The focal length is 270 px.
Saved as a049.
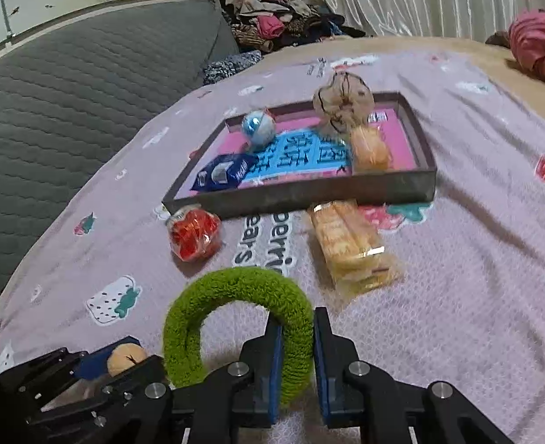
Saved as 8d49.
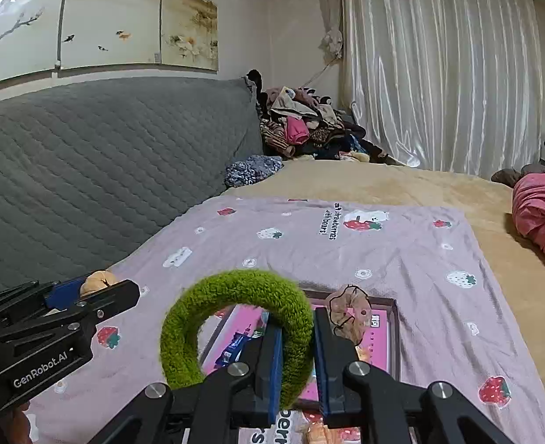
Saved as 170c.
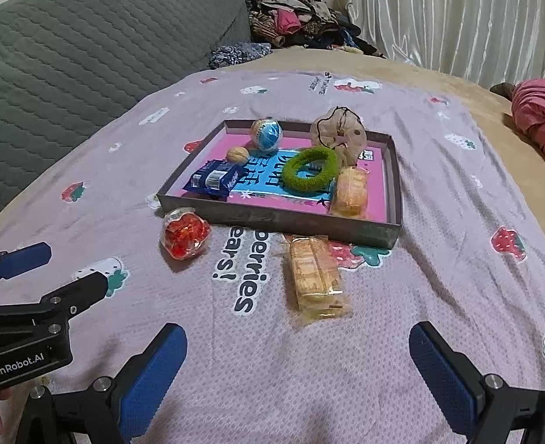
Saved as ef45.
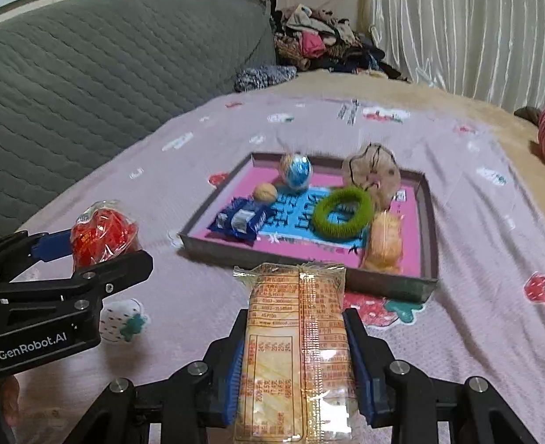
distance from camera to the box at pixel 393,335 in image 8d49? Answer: 40.1 centimeters or so.
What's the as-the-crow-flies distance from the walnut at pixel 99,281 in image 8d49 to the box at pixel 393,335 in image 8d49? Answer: Around 43.7 centimeters, point to point.
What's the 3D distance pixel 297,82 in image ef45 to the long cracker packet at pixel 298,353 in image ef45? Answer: The distance is about 140.1 centimeters.
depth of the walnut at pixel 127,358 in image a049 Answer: The camera is 14.5 centimeters from the walnut at pixel 127,358 in image a049.
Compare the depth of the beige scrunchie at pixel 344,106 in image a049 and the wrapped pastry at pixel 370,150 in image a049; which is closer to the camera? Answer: The wrapped pastry is nearer the lens.
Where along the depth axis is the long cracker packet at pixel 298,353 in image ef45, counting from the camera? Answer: Looks like 8.5 centimeters.
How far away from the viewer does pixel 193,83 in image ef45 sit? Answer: Roughly 96.9 centimeters from the viewpoint.
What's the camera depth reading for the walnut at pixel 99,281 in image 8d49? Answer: That's 15.6 centimeters.
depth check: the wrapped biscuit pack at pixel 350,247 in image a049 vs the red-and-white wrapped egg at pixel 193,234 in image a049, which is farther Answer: The red-and-white wrapped egg.
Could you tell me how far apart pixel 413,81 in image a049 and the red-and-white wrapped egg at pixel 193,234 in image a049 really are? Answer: That's roughly 48.3 centimeters.
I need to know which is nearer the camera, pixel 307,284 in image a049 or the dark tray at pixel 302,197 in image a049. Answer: Pixel 307,284 in image a049 sits closer.
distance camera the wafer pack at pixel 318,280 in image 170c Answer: The camera is 21.9 centimeters from the wafer pack at pixel 318,280 in image 170c.
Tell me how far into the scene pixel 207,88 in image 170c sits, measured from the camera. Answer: I'd estimate 74.0 centimeters.
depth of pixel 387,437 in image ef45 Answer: 14.0 centimeters or so.
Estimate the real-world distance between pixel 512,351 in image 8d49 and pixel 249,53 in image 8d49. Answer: approx 254.7 centimeters
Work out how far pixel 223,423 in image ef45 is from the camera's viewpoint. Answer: Approximately 6.0 centimeters.
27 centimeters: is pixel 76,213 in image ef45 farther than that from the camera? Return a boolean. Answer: True
